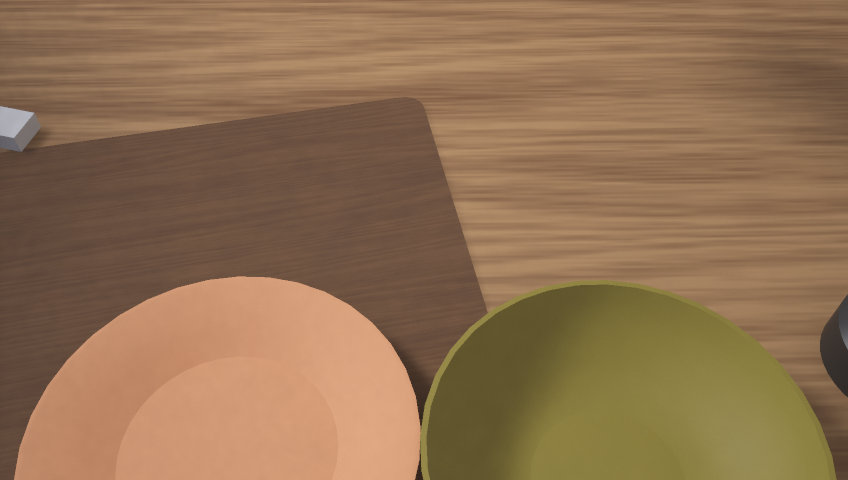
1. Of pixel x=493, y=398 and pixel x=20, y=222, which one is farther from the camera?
pixel x=20, y=222
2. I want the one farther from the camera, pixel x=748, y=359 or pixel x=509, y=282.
pixel x=509, y=282
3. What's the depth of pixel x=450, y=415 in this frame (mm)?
416
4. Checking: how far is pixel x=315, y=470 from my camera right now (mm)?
424
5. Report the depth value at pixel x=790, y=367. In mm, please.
470
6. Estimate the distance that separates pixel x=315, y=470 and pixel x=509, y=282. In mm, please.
165
